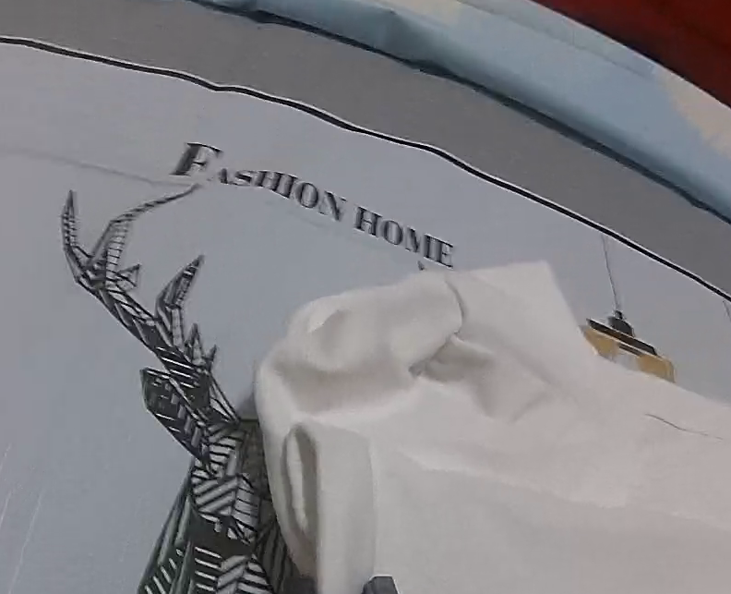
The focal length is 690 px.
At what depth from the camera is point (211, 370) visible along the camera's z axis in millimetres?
219

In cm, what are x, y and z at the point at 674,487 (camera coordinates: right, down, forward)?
(11.6, 6.6, 23.1)

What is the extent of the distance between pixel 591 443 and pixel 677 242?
0.738 ft

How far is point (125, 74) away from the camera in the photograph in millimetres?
312

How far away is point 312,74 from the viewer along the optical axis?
36.2 cm

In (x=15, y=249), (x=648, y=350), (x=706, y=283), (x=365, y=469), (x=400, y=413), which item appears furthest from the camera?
(x=706, y=283)

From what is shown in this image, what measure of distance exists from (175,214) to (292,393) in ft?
0.36

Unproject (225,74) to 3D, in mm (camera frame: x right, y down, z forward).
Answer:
(-69, -116, 336)

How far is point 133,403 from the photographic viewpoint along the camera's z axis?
0.662ft

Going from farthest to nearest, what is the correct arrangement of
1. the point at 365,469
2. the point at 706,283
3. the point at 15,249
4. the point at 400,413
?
the point at 706,283, the point at 15,249, the point at 400,413, the point at 365,469

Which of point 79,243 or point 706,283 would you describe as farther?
point 706,283

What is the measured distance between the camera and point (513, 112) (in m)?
0.42

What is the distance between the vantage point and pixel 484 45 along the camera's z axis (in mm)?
424

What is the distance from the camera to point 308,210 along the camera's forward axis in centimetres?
28.6

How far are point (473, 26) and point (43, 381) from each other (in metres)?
0.36

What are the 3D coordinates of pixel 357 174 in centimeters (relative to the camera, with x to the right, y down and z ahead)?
(-0.3, -5.7, 31.3)

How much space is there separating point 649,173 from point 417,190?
210 millimetres

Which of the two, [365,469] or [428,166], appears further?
[428,166]

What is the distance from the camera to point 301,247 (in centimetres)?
26.9

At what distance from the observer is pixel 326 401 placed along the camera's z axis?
0.613 feet

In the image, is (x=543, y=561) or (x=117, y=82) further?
(x=117, y=82)

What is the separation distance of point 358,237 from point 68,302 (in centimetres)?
12.0

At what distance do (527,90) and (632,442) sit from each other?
0.26 metres
